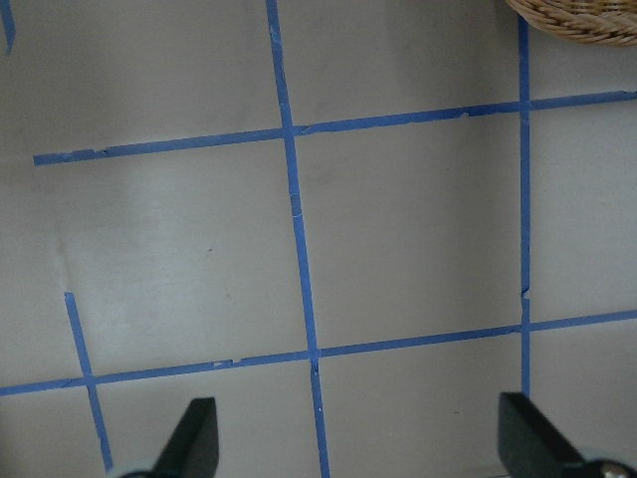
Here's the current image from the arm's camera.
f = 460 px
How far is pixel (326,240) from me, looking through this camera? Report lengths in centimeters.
The distance between the lens and pixel (326,240) is 47.9 cm.

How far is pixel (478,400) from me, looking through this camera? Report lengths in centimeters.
The distance between the lens and pixel (478,400) is 52.9 cm.

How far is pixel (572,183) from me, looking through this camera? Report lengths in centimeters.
The distance between the lens and pixel (572,183) is 47.8 cm.

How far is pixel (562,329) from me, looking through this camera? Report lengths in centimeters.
The distance between the lens and pixel (562,329) is 51.4 cm.

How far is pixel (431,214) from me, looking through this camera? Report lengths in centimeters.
The distance between the lens and pixel (431,214) is 47.8 cm.

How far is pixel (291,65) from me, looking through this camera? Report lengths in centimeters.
The distance between the lens and pixel (291,65) is 43.9 cm.

